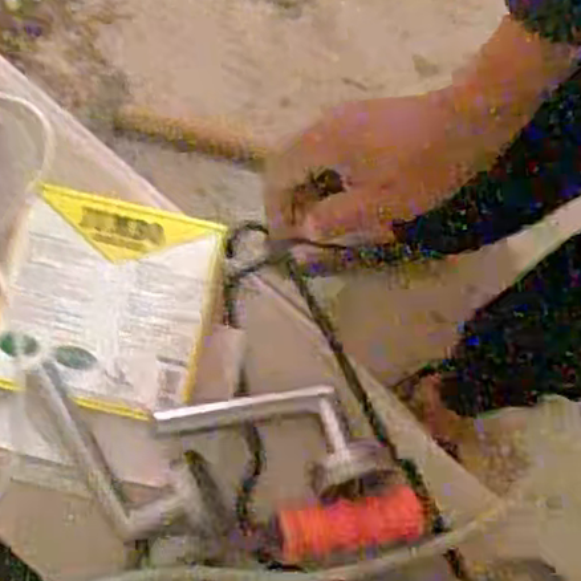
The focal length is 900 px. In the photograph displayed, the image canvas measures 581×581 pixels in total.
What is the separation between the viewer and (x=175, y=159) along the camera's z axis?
1.11 metres

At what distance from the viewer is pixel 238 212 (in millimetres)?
1131

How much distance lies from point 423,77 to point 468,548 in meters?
0.75

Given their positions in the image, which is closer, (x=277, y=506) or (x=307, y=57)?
(x=277, y=506)

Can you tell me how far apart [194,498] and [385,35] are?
2.610 feet

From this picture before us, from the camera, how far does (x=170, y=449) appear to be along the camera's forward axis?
558 mm

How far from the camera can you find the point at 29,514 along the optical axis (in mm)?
552

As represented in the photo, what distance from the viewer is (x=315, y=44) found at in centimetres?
116.8

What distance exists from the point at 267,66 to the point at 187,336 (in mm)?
660

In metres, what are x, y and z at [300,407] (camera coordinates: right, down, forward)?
(0.005, 0.074, 0.574)

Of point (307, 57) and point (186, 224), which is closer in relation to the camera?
point (186, 224)

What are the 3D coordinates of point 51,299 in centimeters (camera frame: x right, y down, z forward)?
(-15.3, 0.6, 56.2)

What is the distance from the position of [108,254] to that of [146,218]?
0.03m

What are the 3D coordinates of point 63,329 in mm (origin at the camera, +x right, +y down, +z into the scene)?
(-145, 25, 561)

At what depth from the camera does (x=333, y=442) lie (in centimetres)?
56.2

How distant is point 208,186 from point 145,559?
2.107ft

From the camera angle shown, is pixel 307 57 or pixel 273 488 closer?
pixel 273 488

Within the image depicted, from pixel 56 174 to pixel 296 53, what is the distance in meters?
0.65

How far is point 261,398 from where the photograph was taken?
565 millimetres

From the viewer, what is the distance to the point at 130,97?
110.2 centimetres

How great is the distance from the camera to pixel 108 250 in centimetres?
57.4
